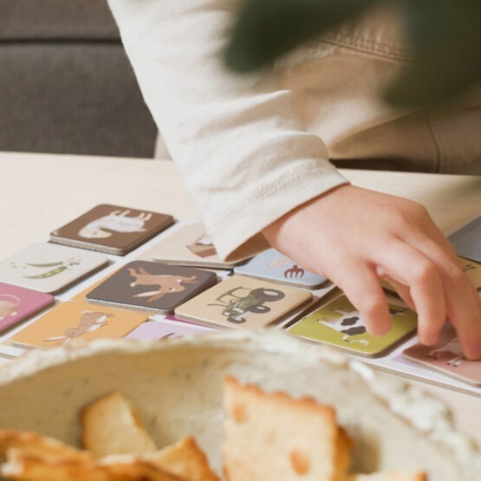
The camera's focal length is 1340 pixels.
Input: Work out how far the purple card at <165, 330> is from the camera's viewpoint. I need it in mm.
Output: Estimated at 601 millimetres.
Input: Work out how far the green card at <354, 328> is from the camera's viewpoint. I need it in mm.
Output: Estimated at 584 millimetres.
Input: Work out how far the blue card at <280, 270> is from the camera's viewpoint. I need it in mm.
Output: Estimated at 649 millimetres.
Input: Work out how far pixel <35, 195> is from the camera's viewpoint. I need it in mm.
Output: Estimated at 776 millimetres.
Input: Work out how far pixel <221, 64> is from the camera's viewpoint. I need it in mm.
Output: Estimated at 336 millimetres.
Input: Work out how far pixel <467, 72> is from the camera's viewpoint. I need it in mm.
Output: Estimated at 332 millimetres.
